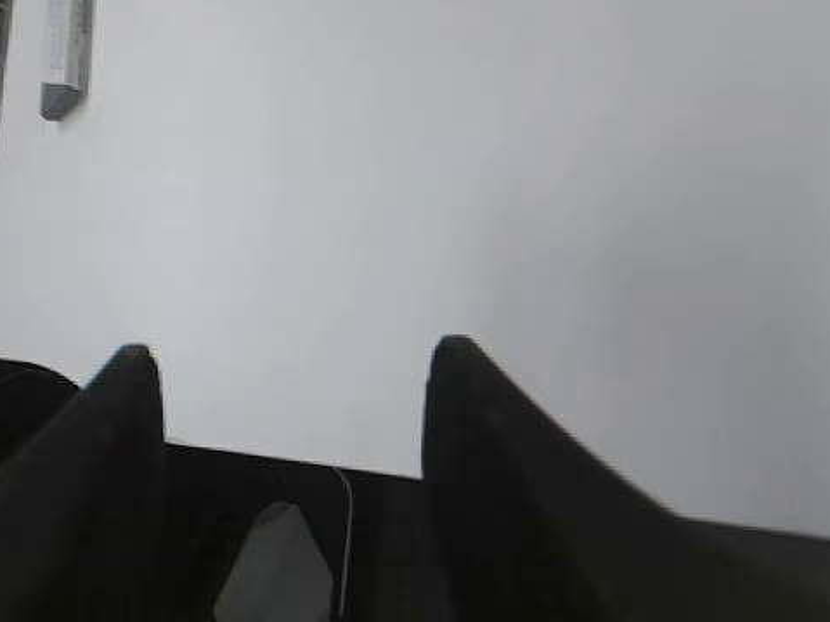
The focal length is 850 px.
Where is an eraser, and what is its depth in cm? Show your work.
Position in the image: (66, 44)
Opposite edges: (46, 36), (89, 38)
Size in pixels = sqrt((89 - 46)^2 + (38 - 36)^2) = 43 px
True size: about 1.7 cm
Distance = focal length * true size / size in pixels = 850 * 1.7 / 43 = 33.6 cm
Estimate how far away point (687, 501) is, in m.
0.311
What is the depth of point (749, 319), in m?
0.310
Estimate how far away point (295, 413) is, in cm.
32.9
